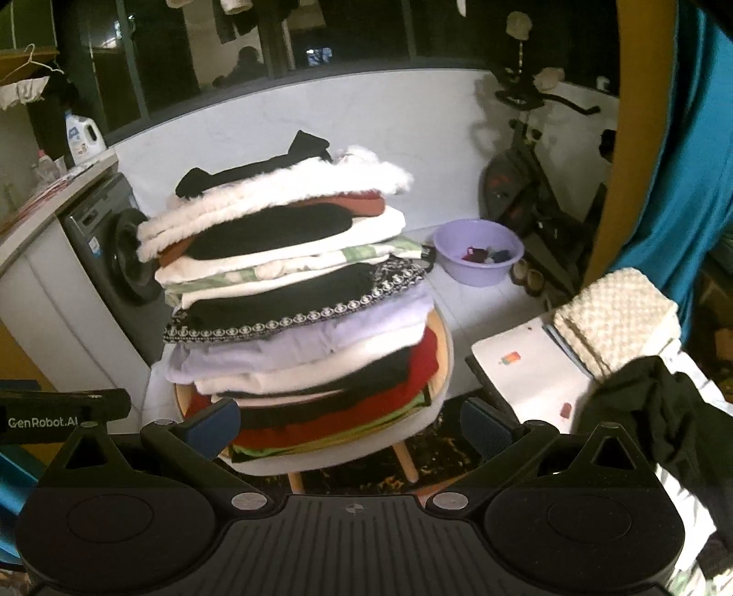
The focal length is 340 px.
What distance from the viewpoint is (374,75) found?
137.5 cm

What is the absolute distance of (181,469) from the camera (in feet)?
0.22

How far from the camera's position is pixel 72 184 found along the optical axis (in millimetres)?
933

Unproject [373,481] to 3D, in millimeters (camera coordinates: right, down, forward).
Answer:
(72, 481, 941)

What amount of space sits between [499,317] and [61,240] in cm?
181.4

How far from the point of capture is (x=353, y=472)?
966 mm

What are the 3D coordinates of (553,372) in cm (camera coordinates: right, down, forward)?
(39.8, 10.3, 58.1)

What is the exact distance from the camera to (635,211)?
0.62 metres

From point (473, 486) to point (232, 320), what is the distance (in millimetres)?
521

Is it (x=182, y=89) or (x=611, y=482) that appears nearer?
(x=611, y=482)

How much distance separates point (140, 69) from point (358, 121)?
1.24 meters

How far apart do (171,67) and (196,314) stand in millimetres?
1631

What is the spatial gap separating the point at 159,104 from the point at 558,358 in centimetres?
201.9

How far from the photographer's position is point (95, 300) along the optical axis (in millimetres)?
1051

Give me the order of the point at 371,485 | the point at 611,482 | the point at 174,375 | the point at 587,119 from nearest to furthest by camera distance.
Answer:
the point at 611,482 < the point at 174,375 < the point at 371,485 < the point at 587,119

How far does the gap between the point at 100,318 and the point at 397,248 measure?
1.15 m

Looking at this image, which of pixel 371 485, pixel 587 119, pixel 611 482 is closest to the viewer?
pixel 611 482

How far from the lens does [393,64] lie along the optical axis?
55.37 inches

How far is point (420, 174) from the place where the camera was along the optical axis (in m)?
1.78

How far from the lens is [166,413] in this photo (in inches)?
48.18

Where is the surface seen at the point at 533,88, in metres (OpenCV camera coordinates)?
(0.851, -1.060, 1.146)

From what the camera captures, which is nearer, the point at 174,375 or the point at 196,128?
the point at 174,375
